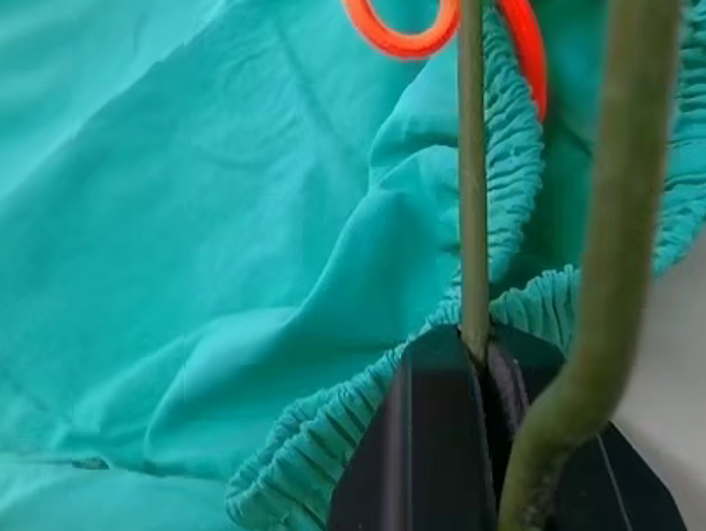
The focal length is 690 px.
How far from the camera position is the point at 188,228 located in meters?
0.170

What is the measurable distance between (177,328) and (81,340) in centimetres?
2.5

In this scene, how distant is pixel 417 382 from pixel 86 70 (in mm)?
172

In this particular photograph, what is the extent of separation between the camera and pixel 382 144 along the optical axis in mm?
128

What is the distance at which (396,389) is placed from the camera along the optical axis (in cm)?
7.3

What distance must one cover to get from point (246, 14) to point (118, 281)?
8.0 cm

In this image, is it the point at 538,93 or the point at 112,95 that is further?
the point at 112,95

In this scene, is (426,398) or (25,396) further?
(25,396)

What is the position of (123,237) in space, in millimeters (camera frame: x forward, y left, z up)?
(175, 56, 7)

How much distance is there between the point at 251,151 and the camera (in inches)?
6.82

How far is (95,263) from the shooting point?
173mm

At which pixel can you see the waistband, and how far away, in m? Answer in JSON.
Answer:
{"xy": [549, 298], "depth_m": 0.097}

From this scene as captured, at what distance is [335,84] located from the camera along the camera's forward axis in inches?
6.81

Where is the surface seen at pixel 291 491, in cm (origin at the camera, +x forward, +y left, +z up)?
(9.8, 0.9, -3.2)

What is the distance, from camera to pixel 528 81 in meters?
0.113

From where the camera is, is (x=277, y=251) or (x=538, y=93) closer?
(x=538, y=93)

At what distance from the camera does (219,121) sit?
18.1 cm

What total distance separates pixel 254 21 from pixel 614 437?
15.7 cm
